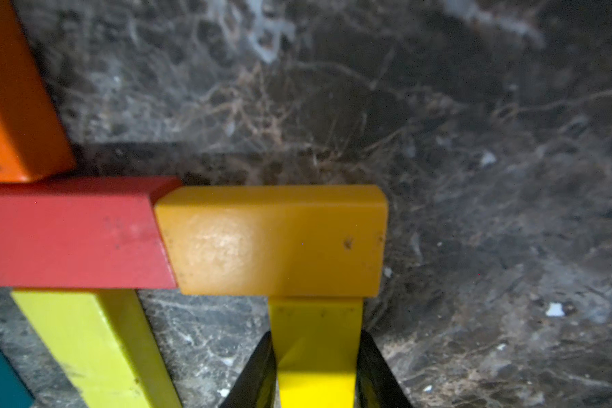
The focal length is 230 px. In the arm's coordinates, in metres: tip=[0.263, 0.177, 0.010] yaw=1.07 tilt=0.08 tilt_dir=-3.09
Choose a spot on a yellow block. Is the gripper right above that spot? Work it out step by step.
Yellow block: at (91, 326)
Going straight down, the gripper lands at: (315, 338)
Gap right in the picture ~ -0.079 m
Gap up in the picture ~ 0.016 m
Picture right, in the arm's axes = (cos(yaw), sin(yaw)) = (cos(1.07), sin(1.07)) = (0.480, 0.877)
Picture up, in the arm's axes = (-sin(yaw), cos(yaw)) = (-0.877, 0.480)
Move = gap right * picture right + gap up * picture up = -0.079 * (0.480, 0.877) + 0.016 * (-0.877, 0.480) = (-0.052, -0.062) m
Target = tip + move = (0.263, 0.177) + (-0.052, -0.062) = (0.211, 0.115) m
Distance to move = sqrt((-0.052)**2 + (-0.062)**2) = 0.081 m
Lined up (within 0.02 m)? 0.081 >= 0.02, so no
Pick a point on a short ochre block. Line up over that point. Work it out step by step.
Short ochre block: at (279, 240)
Going straight down, the gripper lands at: (315, 338)
Gap right in the picture ~ -0.009 m
Gap up in the picture ~ 0.051 m
Picture right, in the arm's axes = (cos(yaw), sin(yaw)) = (cos(1.07), sin(1.07)) = (0.480, 0.877)
Picture up, in the arm's axes = (-sin(yaw), cos(yaw)) = (-0.877, 0.480)
Move = gap right * picture right + gap up * picture up = -0.009 * (0.480, 0.877) + 0.051 * (-0.877, 0.480) = (-0.049, 0.017) m
Target = tip + move = (0.263, 0.177) + (-0.049, 0.017) = (0.214, 0.194) m
Distance to move = sqrt((-0.049)**2 + 0.017**2) = 0.052 m
Lined up already (within 0.02 m)? 0.052 >= 0.02, so no
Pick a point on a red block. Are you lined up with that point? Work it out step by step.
Red block: at (75, 234)
Going straight down, the gripper lands at: (315, 338)
Gap right in the picture ~ -0.067 m
Gap up in the picture ~ 0.052 m
Picture right, in the arm's axes = (cos(yaw), sin(yaw)) = (cos(1.07), sin(1.07)) = (0.480, 0.877)
Picture up, in the arm's axes = (-sin(yaw), cos(yaw)) = (-0.877, 0.480)
Move = gap right * picture right + gap up * picture up = -0.067 * (0.480, 0.877) + 0.052 * (-0.877, 0.480) = (-0.078, -0.034) m
Target = tip + move = (0.263, 0.177) + (-0.078, -0.034) = (0.185, 0.143) m
Distance to move = sqrt((-0.078)**2 + (-0.034)**2) = 0.085 m
Lined up (within 0.02 m)? 0.085 >= 0.02, so no
